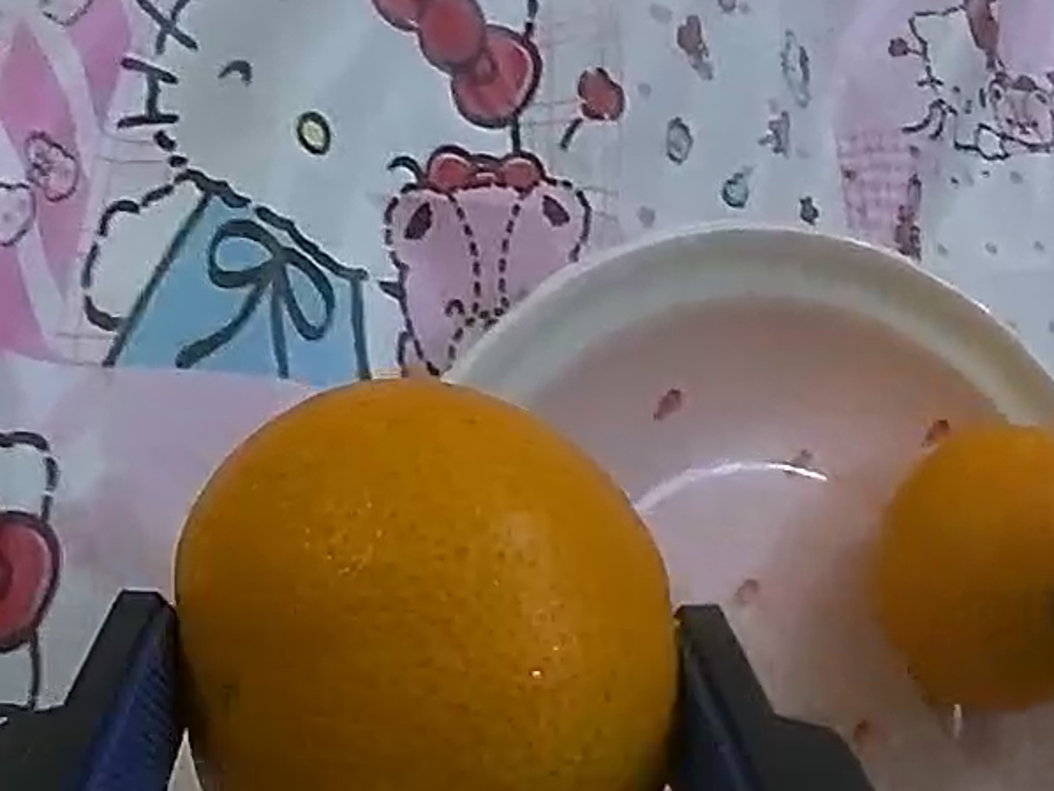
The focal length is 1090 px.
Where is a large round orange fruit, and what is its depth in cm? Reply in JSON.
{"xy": [423, 615], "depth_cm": 9.4}
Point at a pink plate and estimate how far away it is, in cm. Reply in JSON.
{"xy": [757, 384], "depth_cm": 23.3}
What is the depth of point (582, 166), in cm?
24.2
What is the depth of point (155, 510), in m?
0.195
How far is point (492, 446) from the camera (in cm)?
10.6
